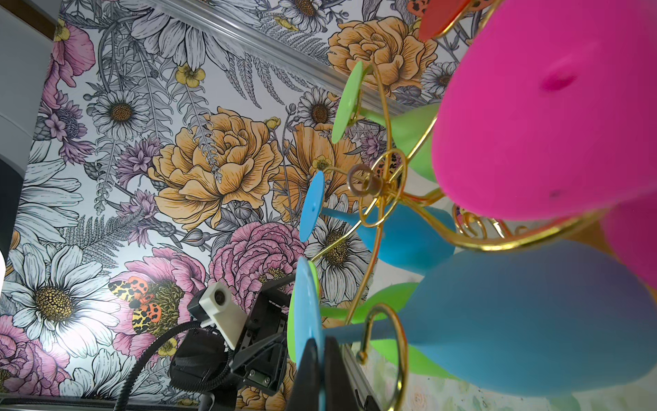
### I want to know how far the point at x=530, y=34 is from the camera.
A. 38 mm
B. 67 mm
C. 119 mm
B. 67 mm

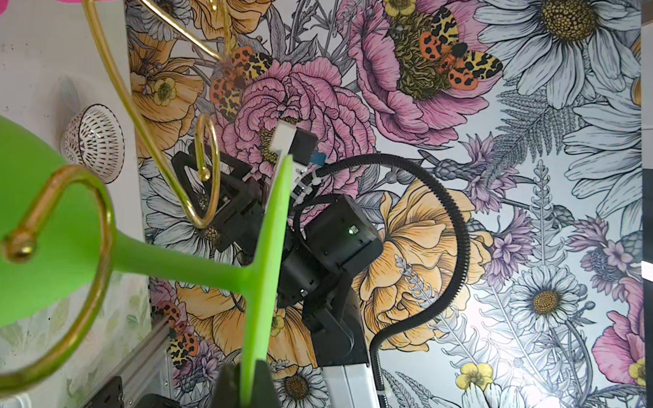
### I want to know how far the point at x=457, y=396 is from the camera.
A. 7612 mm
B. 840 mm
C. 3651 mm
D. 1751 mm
B. 840 mm

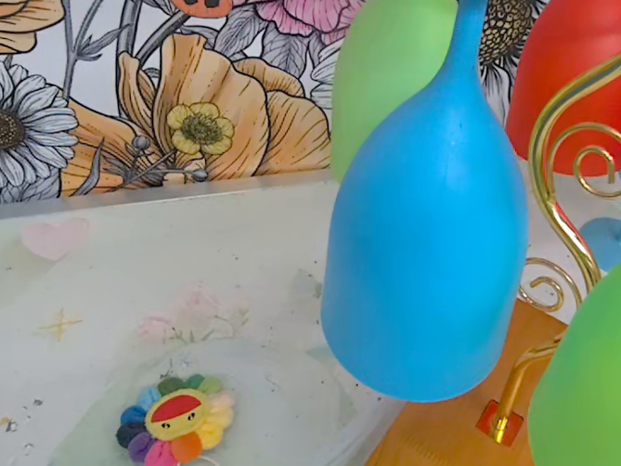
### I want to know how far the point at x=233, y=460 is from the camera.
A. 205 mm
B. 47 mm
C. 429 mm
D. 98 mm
C. 429 mm

